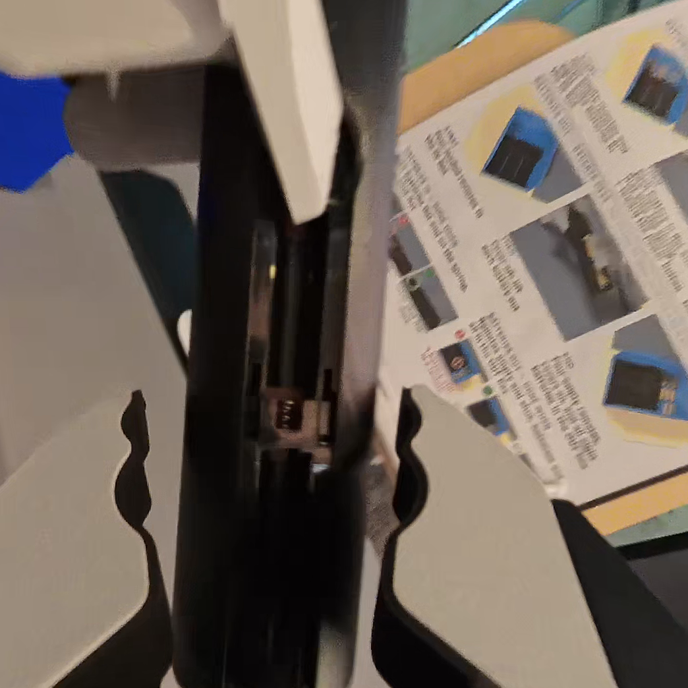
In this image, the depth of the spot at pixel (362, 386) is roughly 11.9cm.
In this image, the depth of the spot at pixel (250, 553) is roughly 10.8cm.
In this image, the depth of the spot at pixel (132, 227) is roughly 46.4cm.
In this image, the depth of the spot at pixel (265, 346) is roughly 11.4cm.
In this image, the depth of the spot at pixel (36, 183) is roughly 38.7cm.
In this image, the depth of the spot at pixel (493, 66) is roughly 41.5cm.
